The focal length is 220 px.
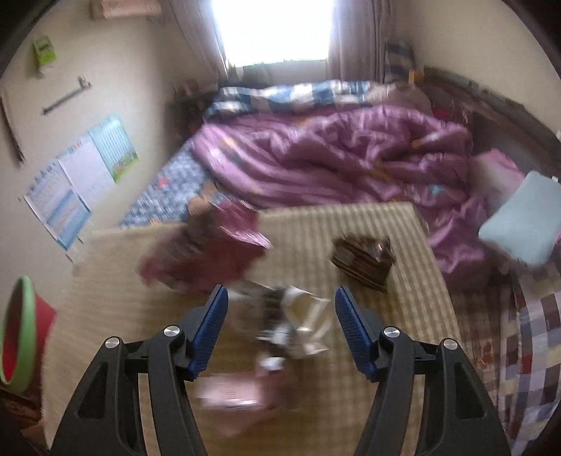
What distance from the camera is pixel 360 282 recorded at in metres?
0.183

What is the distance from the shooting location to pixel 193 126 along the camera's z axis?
7.695 feet

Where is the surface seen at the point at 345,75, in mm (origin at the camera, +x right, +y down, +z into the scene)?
(724, -1819, 1858)

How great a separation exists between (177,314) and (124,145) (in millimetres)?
2118

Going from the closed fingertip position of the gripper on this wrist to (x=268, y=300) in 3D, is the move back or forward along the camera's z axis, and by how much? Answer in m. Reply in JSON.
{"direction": "forward", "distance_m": 0.027}

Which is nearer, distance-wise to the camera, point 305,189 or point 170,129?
point 305,189

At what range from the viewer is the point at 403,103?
36.97 inches

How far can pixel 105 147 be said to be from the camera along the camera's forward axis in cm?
127.3

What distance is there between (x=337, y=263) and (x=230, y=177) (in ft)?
2.737

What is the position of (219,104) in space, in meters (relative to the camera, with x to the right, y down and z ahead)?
(-0.476, -1.026, 1.395)

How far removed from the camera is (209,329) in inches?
3.28

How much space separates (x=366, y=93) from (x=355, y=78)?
110.1 cm

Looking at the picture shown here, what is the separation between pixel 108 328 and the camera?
172 millimetres

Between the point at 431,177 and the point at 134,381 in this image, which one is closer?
the point at 134,381

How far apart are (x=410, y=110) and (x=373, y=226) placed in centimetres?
107.8

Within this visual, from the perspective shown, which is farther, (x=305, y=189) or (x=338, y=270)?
(x=305, y=189)

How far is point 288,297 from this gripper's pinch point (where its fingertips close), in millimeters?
15

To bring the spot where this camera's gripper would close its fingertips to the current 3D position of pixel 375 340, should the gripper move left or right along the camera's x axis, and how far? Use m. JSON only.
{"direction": "right", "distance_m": 0.036}

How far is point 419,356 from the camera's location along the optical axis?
0.203ft

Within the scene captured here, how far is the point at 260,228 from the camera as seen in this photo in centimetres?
24.1

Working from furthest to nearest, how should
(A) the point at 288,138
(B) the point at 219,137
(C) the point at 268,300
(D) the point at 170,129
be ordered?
(D) the point at 170,129, (B) the point at 219,137, (A) the point at 288,138, (C) the point at 268,300

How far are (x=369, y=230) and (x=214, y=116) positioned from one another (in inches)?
60.64

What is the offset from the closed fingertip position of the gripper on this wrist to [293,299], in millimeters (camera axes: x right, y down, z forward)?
(8, 5, 11)

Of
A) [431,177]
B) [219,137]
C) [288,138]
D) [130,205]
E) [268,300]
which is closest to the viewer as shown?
[268,300]

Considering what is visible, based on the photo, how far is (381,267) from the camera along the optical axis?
156 mm

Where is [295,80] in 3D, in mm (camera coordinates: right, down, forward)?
(165, -1852, 2070)

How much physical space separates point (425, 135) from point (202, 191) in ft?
3.474
